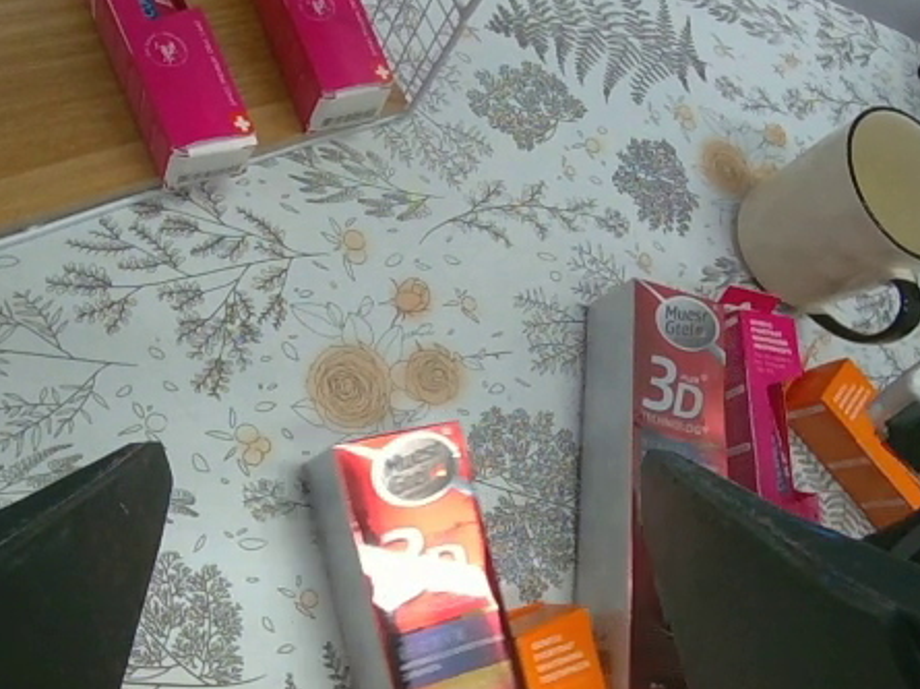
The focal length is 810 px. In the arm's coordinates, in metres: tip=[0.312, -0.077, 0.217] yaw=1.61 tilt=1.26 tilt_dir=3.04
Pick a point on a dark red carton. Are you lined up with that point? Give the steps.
Dark red carton: at (426, 650)
Going straight down, the gripper lands at: (208, 572)
Offset right in the image: about 0.076 m
Offset up in the image: about -0.029 m
Image right, in the arm's axes = (cos(yaw), sin(yaw)) = (cos(1.61), sin(1.61)) = (-0.039, 0.999)
Image up, in the arm's axes = (-sin(yaw), cos(yaw)) = (-0.999, -0.039)
Move = offset right * image right + offset up * image up = 0.076 * (-0.039, 0.999) + (-0.029) * (-0.999, -0.039) = (0.026, 0.077) m
New position = tip + move = (0.312, -0.077) + (0.026, 0.077) = (0.338, 0.000) m
Length of the move = sqrt(0.026^2 + 0.077^2) = 0.081 m
Lined up (within 0.02 m)? 0.081 >= 0.02, so no
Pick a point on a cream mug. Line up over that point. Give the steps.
Cream mug: at (848, 214)
Going straight down, the gripper lands at: (208, 572)
Offset right in the image: about 0.288 m
Offset up in the image: about 0.181 m
Image right, in the arm's axes = (cos(yaw), sin(yaw)) = (cos(1.61), sin(1.61)) = (-0.039, 0.999)
Image up, in the arm's axes = (-sin(yaw), cos(yaw)) = (-0.999, -0.039)
Move = offset right * image right + offset up * image up = 0.288 * (-0.039, 0.999) + 0.181 * (-0.999, -0.039) = (-0.192, 0.281) m
New position = tip + move = (0.312, -0.077) + (-0.192, 0.281) = (0.120, 0.204) m
Length of the move = sqrt((-0.192)^2 + 0.281^2) = 0.340 m
Lined up before moving (within 0.02 m)? 0.340 >= 0.02, so no
